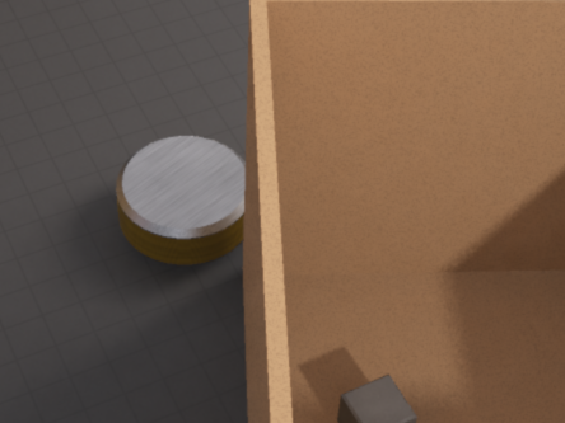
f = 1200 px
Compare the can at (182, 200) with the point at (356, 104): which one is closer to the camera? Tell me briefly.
Closer: the point at (356, 104)
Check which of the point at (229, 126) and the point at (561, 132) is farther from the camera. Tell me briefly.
The point at (229, 126), by depth.
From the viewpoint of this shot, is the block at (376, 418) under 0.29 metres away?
no
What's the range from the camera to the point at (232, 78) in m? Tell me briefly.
It's roughly 0.857 metres from the lens.
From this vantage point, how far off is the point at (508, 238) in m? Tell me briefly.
The depth is 0.724 metres.
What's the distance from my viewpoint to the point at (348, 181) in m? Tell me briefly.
0.677 metres or so.
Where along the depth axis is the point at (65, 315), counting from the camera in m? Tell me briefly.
Depth: 0.718 metres.
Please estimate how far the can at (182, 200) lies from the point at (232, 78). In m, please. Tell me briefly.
Approximately 0.153 metres.
